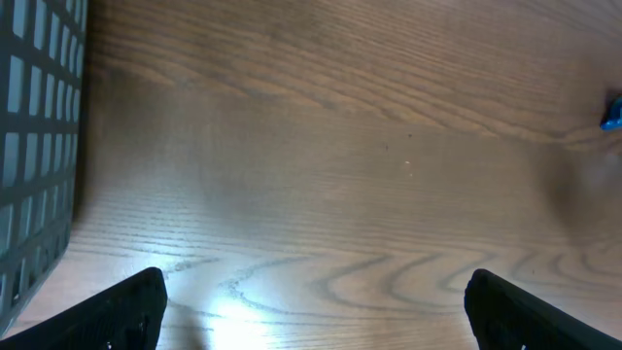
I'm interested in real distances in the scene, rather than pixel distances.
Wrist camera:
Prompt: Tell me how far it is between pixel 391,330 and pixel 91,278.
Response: 37.1cm

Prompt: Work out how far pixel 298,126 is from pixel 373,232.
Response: 16.9cm

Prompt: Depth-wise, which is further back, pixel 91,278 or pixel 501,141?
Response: pixel 501,141

